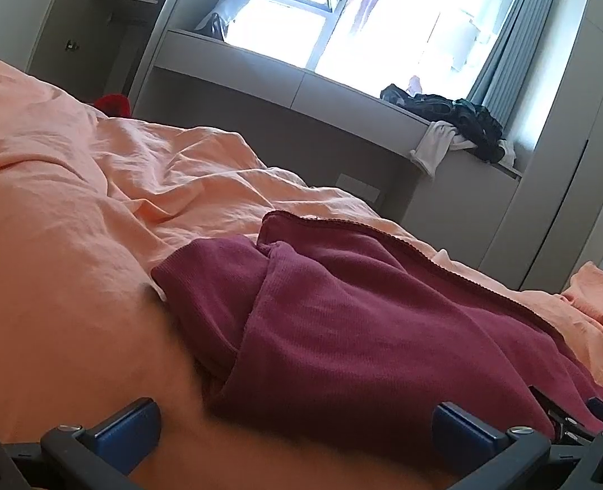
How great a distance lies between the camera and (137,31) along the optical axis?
2200 millimetres

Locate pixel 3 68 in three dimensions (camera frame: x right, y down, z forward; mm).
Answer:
(-585, -381, 635)

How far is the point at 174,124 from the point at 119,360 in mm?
2431

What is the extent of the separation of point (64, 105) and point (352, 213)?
0.627 meters

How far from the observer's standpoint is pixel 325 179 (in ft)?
8.101

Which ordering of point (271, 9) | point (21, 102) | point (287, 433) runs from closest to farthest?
point (287, 433), point (21, 102), point (271, 9)

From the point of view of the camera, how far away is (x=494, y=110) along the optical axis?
2.241 metres

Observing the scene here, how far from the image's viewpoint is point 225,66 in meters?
1.820

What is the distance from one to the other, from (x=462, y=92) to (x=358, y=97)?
95.9cm

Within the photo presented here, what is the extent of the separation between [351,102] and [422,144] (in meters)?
0.371

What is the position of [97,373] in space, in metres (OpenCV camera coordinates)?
(-0.085, 0.051, 0.154)

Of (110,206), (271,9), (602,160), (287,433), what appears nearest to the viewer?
(287,433)

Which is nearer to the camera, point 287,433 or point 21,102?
point 287,433

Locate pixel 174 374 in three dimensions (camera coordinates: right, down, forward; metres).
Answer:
(-0.052, 0.051, 0.159)

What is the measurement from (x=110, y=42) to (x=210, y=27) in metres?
0.687

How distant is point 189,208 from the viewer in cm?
47.9

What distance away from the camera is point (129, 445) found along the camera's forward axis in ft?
0.350

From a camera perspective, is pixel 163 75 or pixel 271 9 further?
pixel 271 9

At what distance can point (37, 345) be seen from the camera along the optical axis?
159 mm

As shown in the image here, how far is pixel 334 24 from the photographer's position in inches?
92.43

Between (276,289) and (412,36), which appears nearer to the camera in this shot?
(276,289)

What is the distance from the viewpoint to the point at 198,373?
16.3 centimetres

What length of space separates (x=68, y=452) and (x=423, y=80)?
287.0 cm
